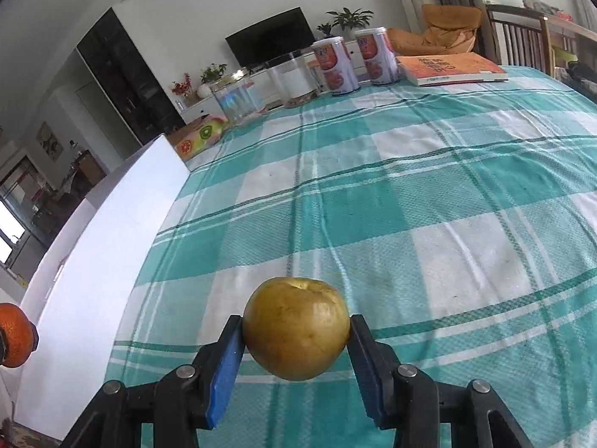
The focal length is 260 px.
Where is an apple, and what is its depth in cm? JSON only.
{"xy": [296, 319], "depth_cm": 9.5}
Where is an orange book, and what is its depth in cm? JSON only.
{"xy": [467, 66], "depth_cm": 30.8}
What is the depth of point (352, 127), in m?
0.321
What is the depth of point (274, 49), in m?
2.085
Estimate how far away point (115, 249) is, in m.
0.272
